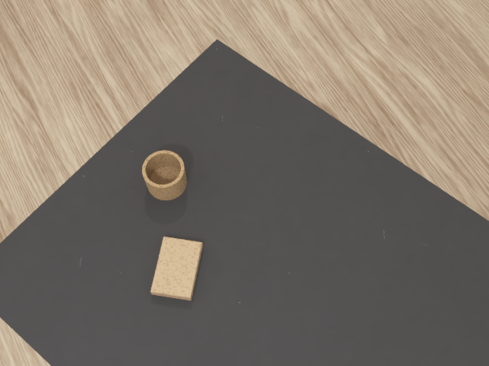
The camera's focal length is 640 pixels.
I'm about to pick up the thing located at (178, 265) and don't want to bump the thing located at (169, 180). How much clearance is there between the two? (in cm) 4.1
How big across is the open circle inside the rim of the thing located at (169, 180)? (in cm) 3.4
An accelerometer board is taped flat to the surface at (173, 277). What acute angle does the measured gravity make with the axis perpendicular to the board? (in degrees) 0
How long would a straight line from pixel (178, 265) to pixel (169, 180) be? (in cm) 9.2
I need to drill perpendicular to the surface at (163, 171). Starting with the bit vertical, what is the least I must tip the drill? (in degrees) 1
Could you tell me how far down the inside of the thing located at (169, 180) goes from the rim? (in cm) 2.6
